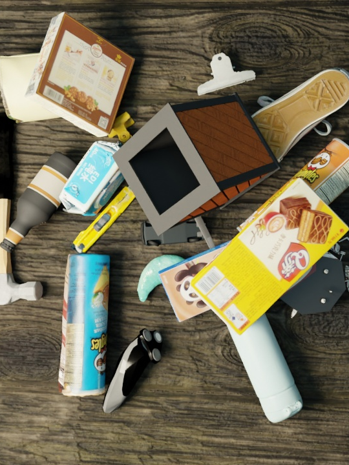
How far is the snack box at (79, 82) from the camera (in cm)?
95.8
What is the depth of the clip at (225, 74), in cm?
101.3
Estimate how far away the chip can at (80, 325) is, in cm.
98.2
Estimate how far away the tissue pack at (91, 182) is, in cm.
98.0
